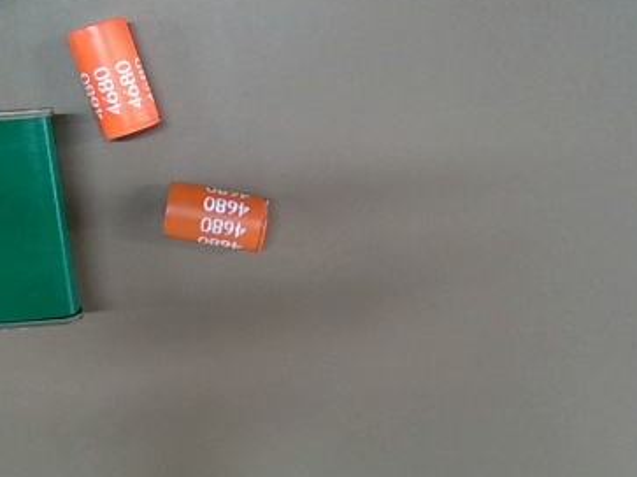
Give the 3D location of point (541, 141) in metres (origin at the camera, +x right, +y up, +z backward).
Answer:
(0.182, 0.080, -0.586)

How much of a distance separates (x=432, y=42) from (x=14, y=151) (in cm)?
32.8

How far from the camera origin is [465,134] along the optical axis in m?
0.57

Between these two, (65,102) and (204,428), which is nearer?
(65,102)

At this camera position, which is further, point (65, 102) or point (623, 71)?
point (623, 71)

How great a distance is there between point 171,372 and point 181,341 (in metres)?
0.03

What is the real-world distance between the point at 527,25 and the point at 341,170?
18.2cm

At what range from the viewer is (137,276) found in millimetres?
566

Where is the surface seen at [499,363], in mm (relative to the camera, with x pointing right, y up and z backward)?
(164, -116, -639)

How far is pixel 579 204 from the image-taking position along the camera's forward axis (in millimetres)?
607

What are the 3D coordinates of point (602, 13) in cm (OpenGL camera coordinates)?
(22.1, 17.6, -56.6)

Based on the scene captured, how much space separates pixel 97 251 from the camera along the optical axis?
556 millimetres

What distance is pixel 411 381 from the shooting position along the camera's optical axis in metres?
0.63

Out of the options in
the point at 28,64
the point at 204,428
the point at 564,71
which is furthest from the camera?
the point at 204,428

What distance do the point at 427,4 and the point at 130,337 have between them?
366 mm

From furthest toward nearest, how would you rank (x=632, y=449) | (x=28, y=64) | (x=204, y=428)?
(x=632, y=449) > (x=204, y=428) > (x=28, y=64)

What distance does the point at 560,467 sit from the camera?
2.231 feet

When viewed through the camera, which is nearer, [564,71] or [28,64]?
[28,64]

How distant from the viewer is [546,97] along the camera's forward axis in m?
0.58

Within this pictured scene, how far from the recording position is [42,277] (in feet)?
1.60

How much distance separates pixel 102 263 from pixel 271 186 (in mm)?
156

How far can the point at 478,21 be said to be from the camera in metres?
0.55

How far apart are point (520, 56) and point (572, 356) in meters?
0.28
